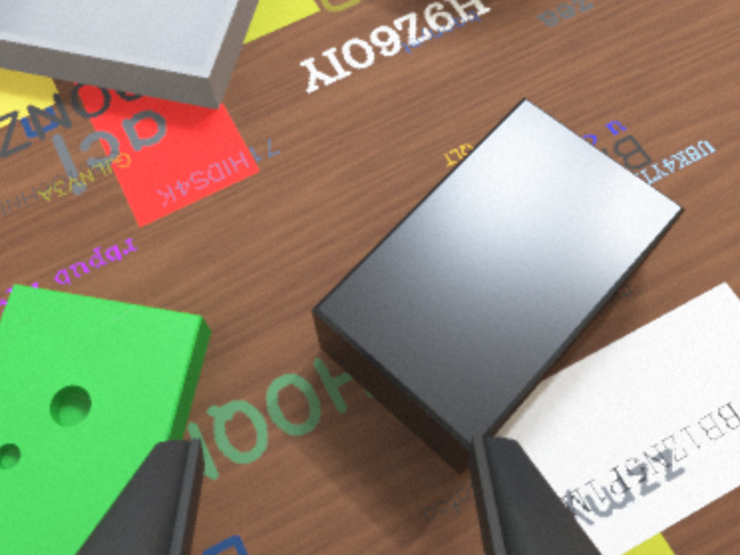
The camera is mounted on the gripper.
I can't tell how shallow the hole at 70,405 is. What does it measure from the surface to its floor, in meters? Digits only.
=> 0.006
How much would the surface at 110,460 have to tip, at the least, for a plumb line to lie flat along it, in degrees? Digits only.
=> 90
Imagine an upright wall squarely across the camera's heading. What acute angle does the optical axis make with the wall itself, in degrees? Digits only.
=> 22
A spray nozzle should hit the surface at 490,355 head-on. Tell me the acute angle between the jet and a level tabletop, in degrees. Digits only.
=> 90
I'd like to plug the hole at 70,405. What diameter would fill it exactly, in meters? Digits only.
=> 0.009
